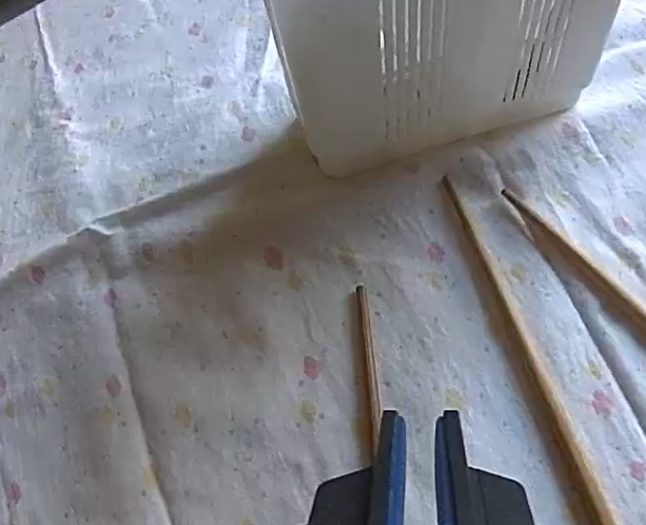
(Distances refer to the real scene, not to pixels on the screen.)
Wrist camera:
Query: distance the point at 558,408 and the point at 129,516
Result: 16.9 centimeters
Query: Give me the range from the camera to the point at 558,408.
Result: 19.5 centimeters
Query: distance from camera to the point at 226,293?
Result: 24.1 centimeters
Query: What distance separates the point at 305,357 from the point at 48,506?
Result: 12.8 centimeters
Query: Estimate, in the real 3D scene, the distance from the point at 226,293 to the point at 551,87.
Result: 16.5 centimeters
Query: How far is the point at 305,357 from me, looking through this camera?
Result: 22.4 centimeters
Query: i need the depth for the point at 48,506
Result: 21.1 centimeters
